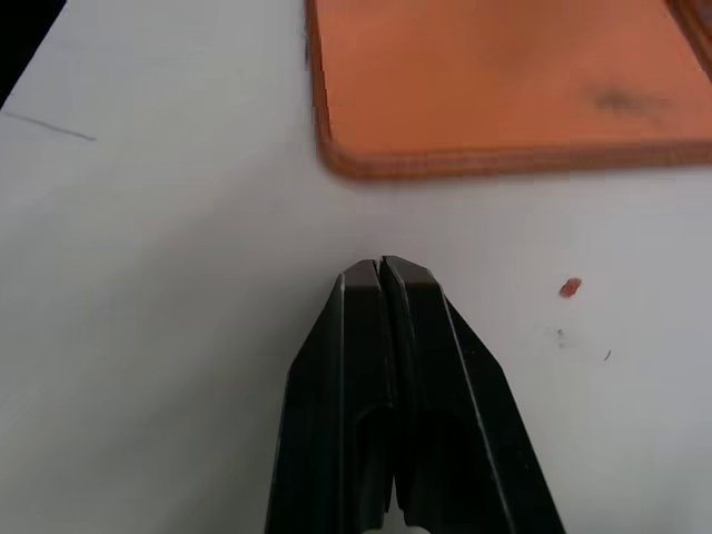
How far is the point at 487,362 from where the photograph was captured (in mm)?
64

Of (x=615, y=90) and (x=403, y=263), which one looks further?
(x=615, y=90)

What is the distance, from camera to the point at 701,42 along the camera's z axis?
0.450 feet

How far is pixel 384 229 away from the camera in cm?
11.0

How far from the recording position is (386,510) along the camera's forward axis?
6.4cm

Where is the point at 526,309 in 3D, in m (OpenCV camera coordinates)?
(0.043, 0.011, 0.106)

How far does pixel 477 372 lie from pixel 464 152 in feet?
0.24

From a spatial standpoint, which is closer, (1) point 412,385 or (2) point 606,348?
(1) point 412,385

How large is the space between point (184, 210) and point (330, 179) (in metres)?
0.04

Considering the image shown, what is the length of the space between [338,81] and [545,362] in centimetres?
9.3

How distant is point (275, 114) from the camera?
12.3 cm

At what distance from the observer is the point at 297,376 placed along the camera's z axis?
63 millimetres

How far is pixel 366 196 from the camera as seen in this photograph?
0.373ft

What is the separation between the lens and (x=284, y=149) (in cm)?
11.9

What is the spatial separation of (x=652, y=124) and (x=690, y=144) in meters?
0.01

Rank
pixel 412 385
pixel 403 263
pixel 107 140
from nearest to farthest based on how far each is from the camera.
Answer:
pixel 412 385, pixel 403 263, pixel 107 140

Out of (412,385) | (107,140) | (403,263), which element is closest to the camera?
(412,385)

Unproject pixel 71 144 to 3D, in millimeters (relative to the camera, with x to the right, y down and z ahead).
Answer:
(-76, -33, 117)

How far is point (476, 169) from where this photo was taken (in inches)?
4.59

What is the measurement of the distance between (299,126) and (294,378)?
0.08m

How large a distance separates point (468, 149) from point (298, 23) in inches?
2.65

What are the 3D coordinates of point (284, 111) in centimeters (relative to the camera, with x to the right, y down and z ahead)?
(-1.9, -4.4, 12.3)

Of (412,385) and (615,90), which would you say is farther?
(615,90)
